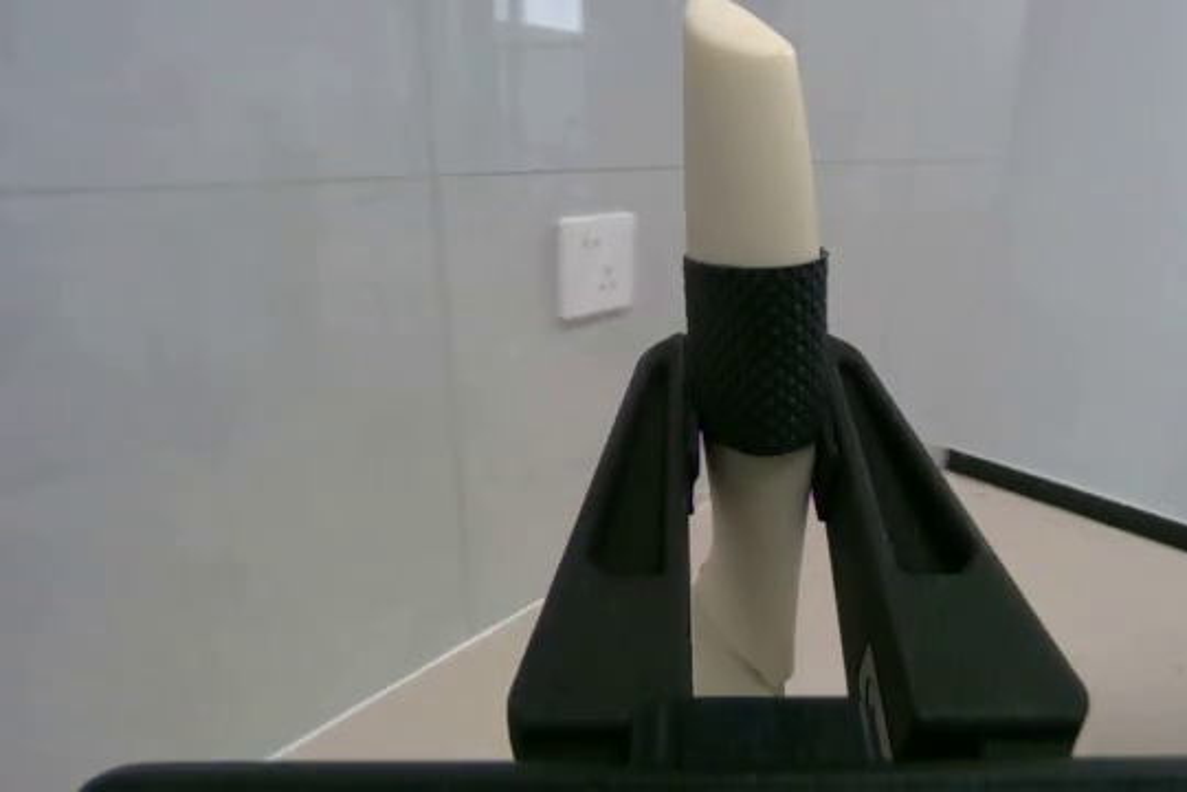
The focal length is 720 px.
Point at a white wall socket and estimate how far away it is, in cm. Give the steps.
Position in the image: (594, 262)
Edge pixels: (596, 214), (596, 315)
Apparent size = 315 - 214 = 101 px
Real size ≈ 8.4 cm
Distance from the camera = focal length · real size / apparent size = 720 · 8.4 / 101 = 59.9 cm
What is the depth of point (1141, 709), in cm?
58.9
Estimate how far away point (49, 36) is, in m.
0.31
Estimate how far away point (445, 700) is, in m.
0.56
